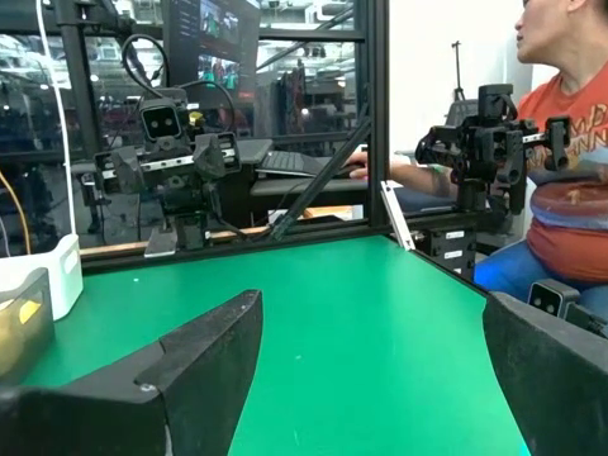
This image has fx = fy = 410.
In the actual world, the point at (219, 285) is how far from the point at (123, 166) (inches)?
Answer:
Around 8.4 inches, point to point.
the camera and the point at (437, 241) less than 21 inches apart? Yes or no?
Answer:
No
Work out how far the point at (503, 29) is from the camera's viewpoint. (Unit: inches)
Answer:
126.0 inches from the camera.
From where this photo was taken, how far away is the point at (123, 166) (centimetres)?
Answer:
Maybe 53.9 centimetres.
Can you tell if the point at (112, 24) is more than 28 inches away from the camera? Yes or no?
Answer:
Yes
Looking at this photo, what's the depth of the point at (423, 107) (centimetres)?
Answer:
Looks like 339.2 centimetres.
